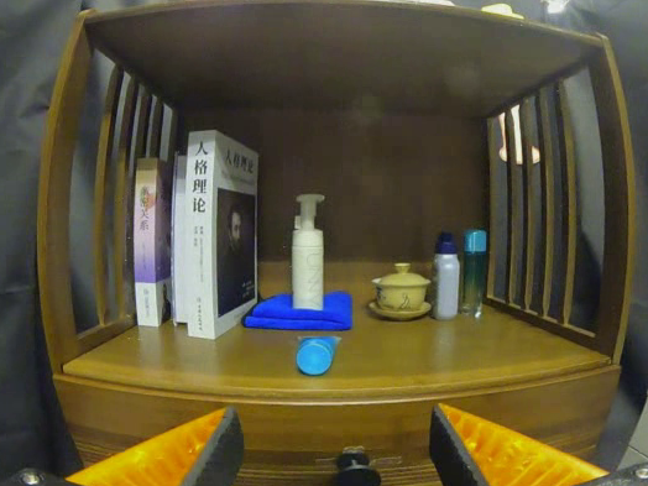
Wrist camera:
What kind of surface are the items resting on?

A wooden shelf

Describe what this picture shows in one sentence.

A wooden cabinet shelf holds books, a white pump bottle on a folded blue cloth, a lidded cup and several small bottles, with two orange gripper fingers in front.

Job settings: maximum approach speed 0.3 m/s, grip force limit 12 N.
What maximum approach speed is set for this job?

The maximum approach speed is 0.3 m/s.

The white pump bottle at (308,254) — depth? In mm, please. A rough figure will do. Digits only.

555

Give me the range from the camera to the point at (388,46). In mm, please. A rough figure will do. Digits only.

400

the depth at the point at (471,355)? In mm, please. A rough figure will do. Digits only.

384

What depth would a depth sensor at the camera report for the teal bottle at (474,272)? In mm, please. A rough figure will do. Digits only.

573

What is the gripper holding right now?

Nothing

